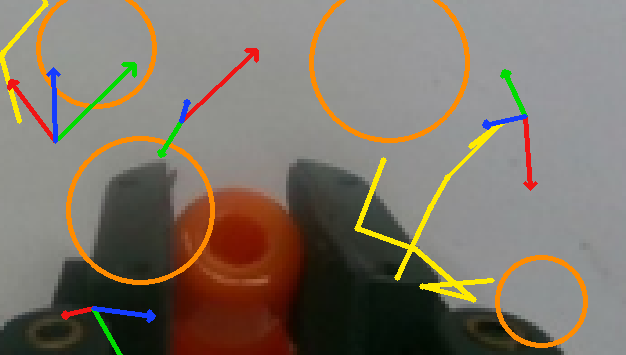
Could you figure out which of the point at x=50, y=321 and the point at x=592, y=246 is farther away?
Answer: point at x=592, y=246
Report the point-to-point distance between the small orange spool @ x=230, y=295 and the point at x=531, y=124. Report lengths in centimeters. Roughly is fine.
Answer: 10
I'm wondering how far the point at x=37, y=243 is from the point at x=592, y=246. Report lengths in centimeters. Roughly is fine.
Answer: 11
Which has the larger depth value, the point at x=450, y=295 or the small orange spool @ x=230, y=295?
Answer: point at x=450, y=295
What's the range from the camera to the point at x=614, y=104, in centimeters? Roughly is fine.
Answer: 18
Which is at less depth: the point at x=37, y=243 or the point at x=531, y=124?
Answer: point at x=37, y=243
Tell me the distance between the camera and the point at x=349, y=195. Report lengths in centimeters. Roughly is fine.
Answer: 9
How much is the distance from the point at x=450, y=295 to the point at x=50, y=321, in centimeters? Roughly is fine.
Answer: 9
